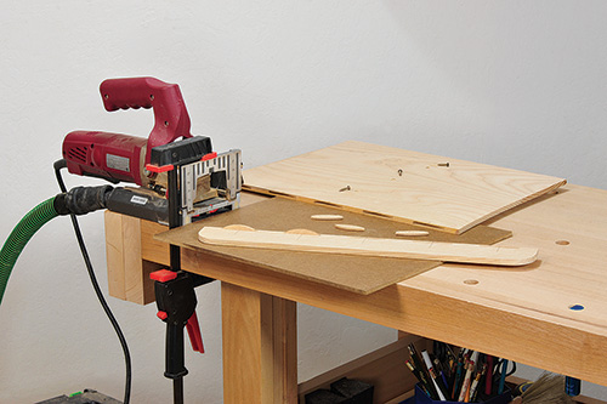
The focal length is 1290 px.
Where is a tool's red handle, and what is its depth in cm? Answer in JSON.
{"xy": [151, 98], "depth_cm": 207.0}
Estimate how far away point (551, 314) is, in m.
1.720
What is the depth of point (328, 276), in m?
1.822
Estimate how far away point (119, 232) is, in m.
2.133
